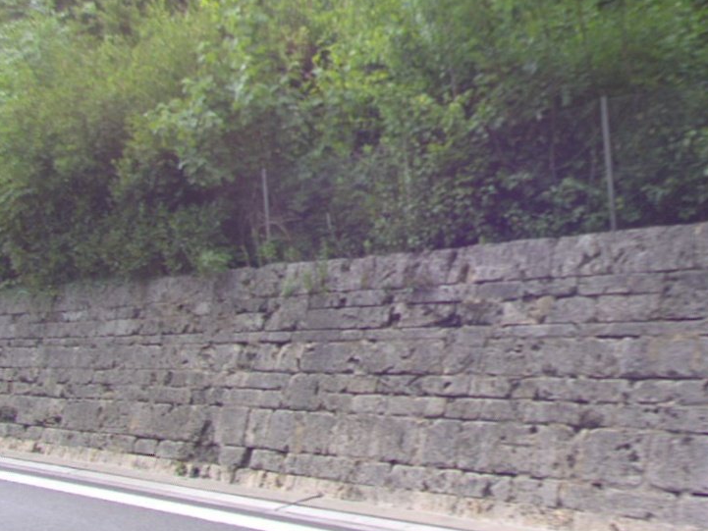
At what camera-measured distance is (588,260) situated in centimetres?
765

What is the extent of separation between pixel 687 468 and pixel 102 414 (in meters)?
8.15

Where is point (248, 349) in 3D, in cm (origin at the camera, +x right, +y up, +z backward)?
(-110, -89, -1069)

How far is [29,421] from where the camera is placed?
14.1 metres

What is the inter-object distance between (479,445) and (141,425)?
5328 mm

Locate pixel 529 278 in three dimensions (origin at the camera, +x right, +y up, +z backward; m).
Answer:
(1.48, -0.11, -8.08)

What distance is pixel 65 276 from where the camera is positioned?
1570cm

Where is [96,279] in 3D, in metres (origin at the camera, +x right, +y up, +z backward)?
(-3.69, -0.22, -14.98)

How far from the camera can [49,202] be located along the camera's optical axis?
1534 cm

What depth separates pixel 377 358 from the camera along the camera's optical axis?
9.11m

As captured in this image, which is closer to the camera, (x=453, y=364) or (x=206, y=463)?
(x=453, y=364)

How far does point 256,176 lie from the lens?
12177mm

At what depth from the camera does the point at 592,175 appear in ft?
30.3

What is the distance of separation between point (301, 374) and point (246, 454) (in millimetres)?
1058

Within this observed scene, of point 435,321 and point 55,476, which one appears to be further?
point 55,476

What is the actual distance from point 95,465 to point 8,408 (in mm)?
2961

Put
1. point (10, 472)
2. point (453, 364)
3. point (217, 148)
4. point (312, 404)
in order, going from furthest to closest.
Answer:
point (10, 472), point (217, 148), point (312, 404), point (453, 364)

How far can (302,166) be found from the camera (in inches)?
484

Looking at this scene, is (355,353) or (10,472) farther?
(10,472)

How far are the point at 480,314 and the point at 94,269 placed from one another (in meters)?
7.11

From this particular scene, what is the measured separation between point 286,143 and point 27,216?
12.6ft

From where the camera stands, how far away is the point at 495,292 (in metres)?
8.28

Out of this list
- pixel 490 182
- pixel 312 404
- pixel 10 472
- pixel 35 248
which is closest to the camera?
pixel 490 182
